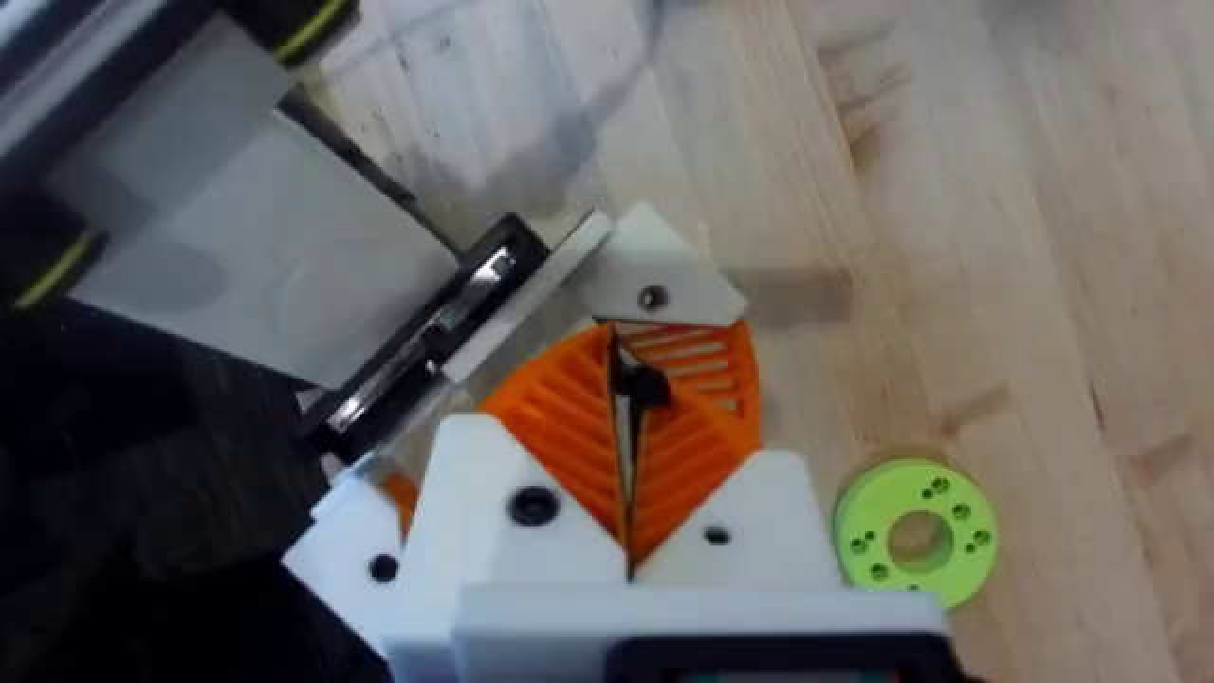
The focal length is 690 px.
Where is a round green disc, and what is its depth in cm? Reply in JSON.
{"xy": [907, 486], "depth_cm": 38.9}
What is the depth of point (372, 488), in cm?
23.7
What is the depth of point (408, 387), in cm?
22.5
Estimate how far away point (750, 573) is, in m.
0.132
